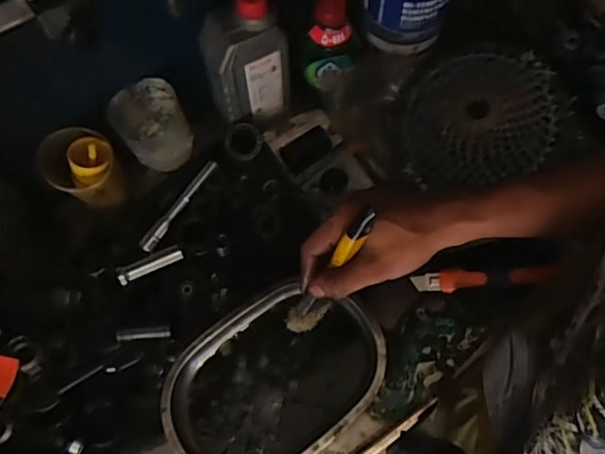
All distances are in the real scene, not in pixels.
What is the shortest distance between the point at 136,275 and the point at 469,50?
1.467 ft

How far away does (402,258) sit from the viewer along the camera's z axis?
43.6 centimetres

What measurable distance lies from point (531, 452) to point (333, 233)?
217 millimetres

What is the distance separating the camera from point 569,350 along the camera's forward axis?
33.0 cm

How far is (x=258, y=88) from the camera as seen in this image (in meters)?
0.60

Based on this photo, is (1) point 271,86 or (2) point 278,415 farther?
(1) point 271,86

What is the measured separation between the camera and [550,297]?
1.759ft

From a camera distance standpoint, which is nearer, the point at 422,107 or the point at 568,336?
the point at 568,336

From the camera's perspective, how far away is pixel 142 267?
578mm

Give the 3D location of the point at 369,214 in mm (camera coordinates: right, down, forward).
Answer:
(50, -9, 406)

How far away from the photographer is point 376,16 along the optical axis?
589 millimetres

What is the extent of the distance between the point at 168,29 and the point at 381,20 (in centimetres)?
22.7

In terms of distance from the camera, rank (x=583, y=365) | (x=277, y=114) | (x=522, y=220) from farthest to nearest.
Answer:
(x=277, y=114), (x=522, y=220), (x=583, y=365)

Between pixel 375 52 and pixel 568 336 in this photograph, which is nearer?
pixel 568 336

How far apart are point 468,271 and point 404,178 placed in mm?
134

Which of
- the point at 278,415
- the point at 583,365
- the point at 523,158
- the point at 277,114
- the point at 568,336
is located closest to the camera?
the point at 583,365

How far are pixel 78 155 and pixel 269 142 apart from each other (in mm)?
220

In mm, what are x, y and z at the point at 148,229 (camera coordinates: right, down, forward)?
(-166, 3, 594)

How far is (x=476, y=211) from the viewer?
0.43 m

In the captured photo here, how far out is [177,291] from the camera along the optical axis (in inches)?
22.78

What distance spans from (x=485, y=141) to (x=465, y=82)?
0.08 m

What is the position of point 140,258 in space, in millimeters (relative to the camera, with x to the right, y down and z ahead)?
(-172, 34, 583)

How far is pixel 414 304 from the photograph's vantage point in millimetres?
568
